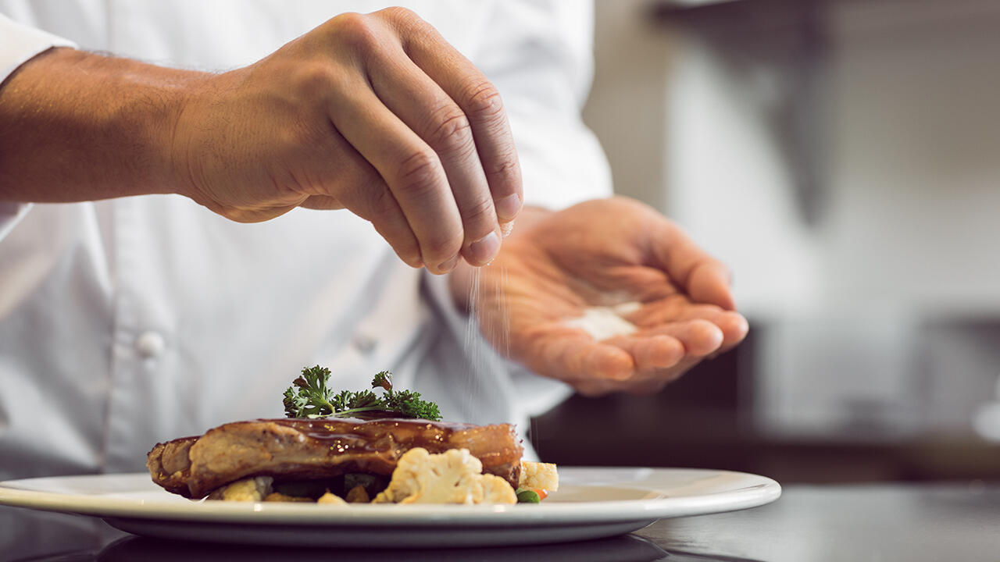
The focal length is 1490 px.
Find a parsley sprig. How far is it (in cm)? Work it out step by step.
Location: (352, 403)
Edges: (286, 393), (436, 405)
Apparent size = √((436 − 286)² + (405 − 393)²) = 150 px
True size ≈ 5.9 cm
Depth = focal length × true size / apparent size = 1490 × 5.9 / 150 = 58.6 cm
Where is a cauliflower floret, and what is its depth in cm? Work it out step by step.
Location: (444, 480)
Edges: (392, 477), (509, 484)
Apparent size = √((509 − 392)² + (484 − 477)²) = 117 px
True size ≈ 4.0 cm
Depth = focal length × true size / apparent size = 1490 × 4.0 / 117 = 50.9 cm
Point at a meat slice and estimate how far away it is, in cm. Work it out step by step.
Location: (320, 451)
Edges: (146, 460), (518, 439)
Apparent size = √((518 − 146)² + (460 − 439)²) = 373 px
True size ≈ 13.2 cm
Depth = focal length × true size / apparent size = 1490 × 13.2 / 373 = 52.7 cm
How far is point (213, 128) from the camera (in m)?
0.54
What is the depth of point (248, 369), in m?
0.81
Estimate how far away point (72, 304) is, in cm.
76.0
